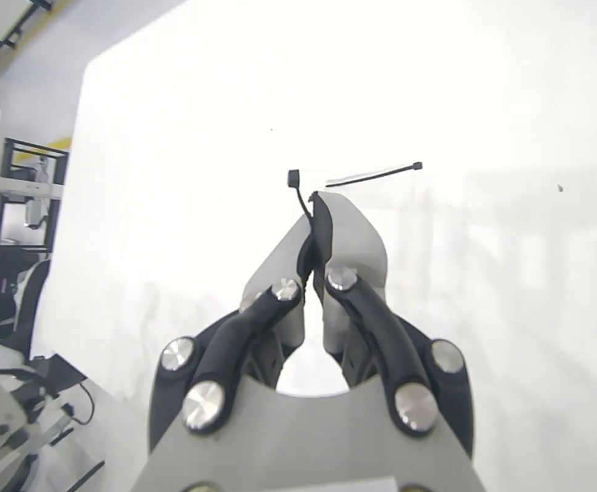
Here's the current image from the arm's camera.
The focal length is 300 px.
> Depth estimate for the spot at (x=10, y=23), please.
about 282.0 centimeters
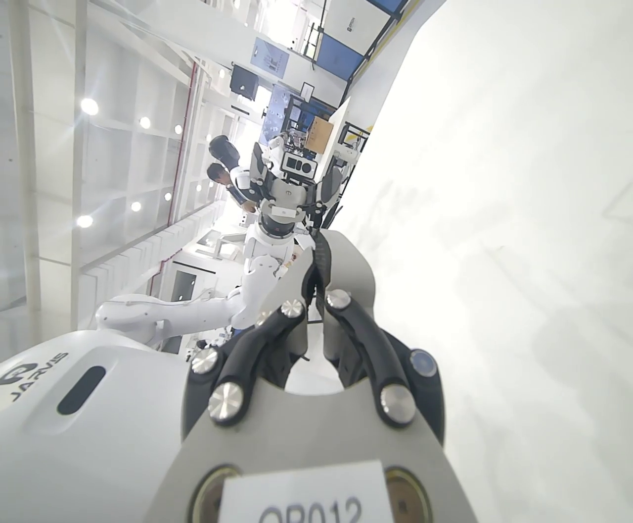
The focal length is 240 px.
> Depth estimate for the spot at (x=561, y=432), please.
about 12.5 centimeters
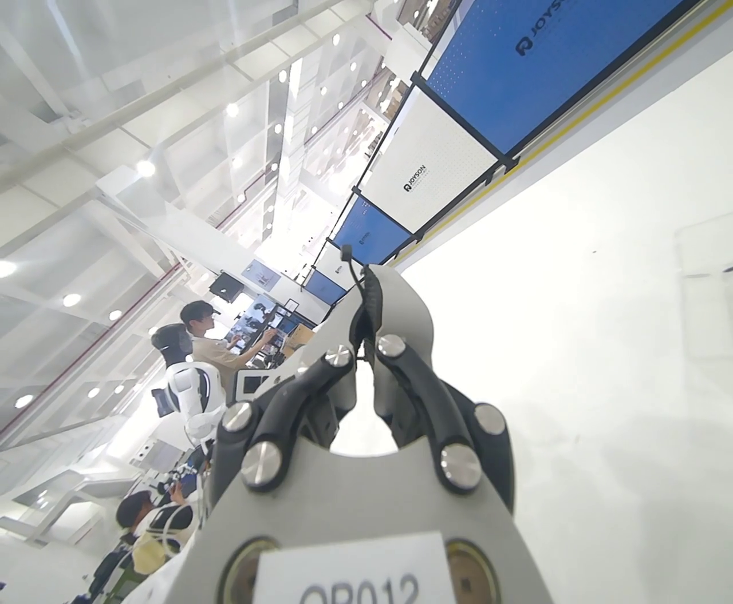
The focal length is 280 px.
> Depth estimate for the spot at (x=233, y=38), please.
about 441.6 centimeters
